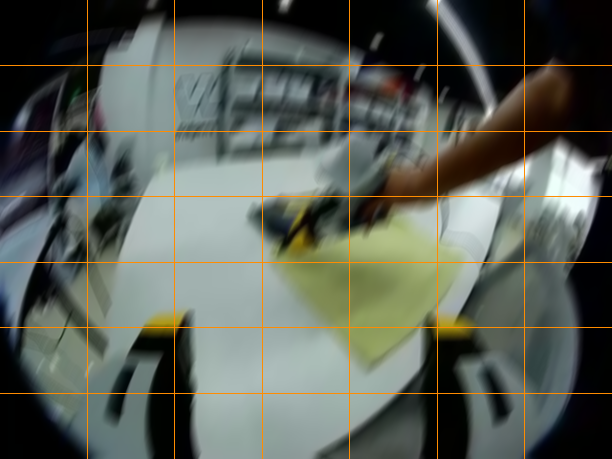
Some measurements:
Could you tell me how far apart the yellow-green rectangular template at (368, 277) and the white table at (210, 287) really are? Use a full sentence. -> The distance separating the yellow-green rectangular template at (368, 277) and the white table at (210, 287) is roughly 0.238 m.
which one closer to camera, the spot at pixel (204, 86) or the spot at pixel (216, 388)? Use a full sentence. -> Comparing the spot at pixel (204, 86) and the spot at pixel (216, 388), the smaller distance from the camera belongs to the spot at pixel (216, 388).
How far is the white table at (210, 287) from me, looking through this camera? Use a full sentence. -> Seen from the camera, the white table at (210, 287) lies at a depth of 0.254 m.
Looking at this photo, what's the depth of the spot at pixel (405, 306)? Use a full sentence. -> Relative to the camera, the spot at pixel (405, 306) sits at a depth of 0.253 m.
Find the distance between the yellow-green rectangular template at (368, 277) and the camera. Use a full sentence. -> The depth of the yellow-green rectangular template at (368, 277) is 0.305 m.
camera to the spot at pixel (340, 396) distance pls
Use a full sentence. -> The spot at pixel (340, 396) has a depth from the camera of 0.145 m.
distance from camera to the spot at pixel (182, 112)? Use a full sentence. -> Along the camera's viewing axis, the spot at pixel (182, 112) is 1.840 m out.
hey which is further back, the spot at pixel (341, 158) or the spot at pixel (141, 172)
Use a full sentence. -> As for the spot at pixel (341, 158) and the spot at pixel (141, 172), the farther away is the spot at pixel (141, 172).
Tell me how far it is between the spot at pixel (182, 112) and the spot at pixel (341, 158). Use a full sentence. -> The segment joining the spot at pixel (182, 112) and the spot at pixel (341, 158) has a length of 2.663 m.
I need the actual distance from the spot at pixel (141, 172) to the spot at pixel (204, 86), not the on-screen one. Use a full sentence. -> Going straight from the spot at pixel (141, 172) to the spot at pixel (204, 86) covers 1.309 m.
